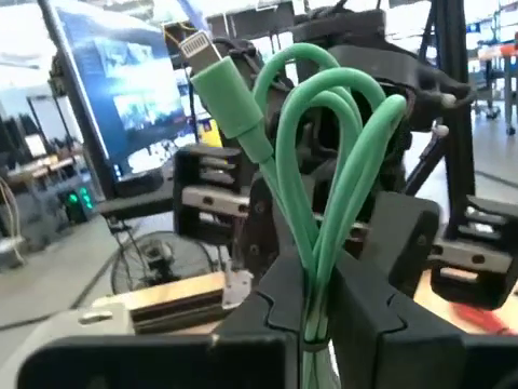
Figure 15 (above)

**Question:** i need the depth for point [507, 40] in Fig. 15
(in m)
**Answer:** Seen from the camera, point [507, 40] in Fig. 15 lies at a depth of 3.90 m.

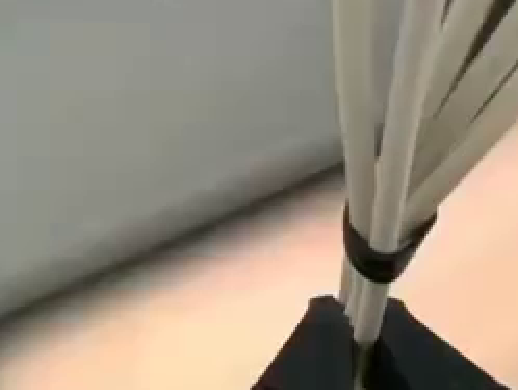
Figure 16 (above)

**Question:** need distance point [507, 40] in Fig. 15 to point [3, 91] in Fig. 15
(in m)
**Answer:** Between point [507, 40] in Fig. 15 and point [3, 91] in Fig. 15, the distance is 6.01 m.

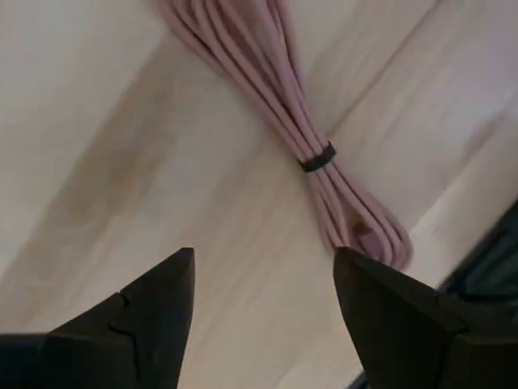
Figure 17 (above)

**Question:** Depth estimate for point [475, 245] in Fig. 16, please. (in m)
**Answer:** From the lens, point [475, 245] in Fig. 16 is about 0.37 m away.

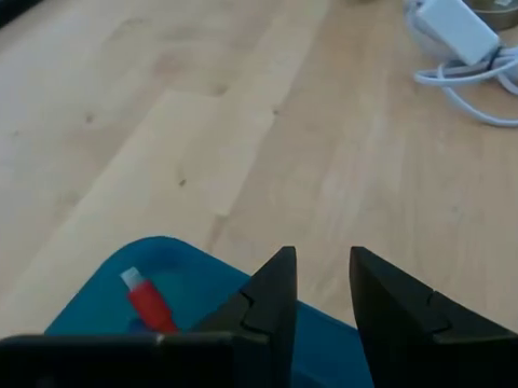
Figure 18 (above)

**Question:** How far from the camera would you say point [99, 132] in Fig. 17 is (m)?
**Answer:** Point [99, 132] in Fig. 17 appears at a camera distance of 0.11 m.

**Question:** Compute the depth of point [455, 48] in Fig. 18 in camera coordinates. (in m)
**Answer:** In camera coordinates, point [455, 48] in Fig. 18 has a depth of 0.24 m.

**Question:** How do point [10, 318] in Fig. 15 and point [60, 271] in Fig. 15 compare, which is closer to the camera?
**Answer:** Looking at point [10, 318] in Fig. 15 and point [60, 271] in Fig. 15, the camera sits closer to point [10, 318] in Fig. 15.

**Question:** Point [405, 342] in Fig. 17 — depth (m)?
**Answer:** From the lens, point [405, 342] in Fig. 17 is about 0.07 m away.

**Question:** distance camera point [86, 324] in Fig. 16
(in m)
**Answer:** In camera coordinates, point [86, 324] in Fig. 16 has a depth of 0.36 m.

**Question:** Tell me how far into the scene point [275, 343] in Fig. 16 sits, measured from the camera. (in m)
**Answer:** Relative to the camera, point [275, 343] in Fig. 16 sits at a depth of 0.36 m.

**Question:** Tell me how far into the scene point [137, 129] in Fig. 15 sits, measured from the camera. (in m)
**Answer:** Point [137, 129] in Fig. 15 sits 1.10 m from the camera.

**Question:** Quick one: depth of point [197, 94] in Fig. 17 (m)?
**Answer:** The z-distance from the camera to point [197, 94] in Fig. 17 is 0.12 m.

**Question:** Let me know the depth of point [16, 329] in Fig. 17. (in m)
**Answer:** The depth of point [16, 329] in Fig. 17 is 0.12 m.

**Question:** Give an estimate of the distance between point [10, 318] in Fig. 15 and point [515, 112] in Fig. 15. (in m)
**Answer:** The distance of point [10, 318] in Fig. 15 from point [515, 112] in Fig. 15 is about 5.52 m.

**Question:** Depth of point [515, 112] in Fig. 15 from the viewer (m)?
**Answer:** Point [515, 112] in Fig. 15 appears at a camera distance of 4.13 m.

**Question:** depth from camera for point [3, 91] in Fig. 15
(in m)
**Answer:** By my estimate, point [3, 91] in Fig. 15 is 4.36 m from the camera.

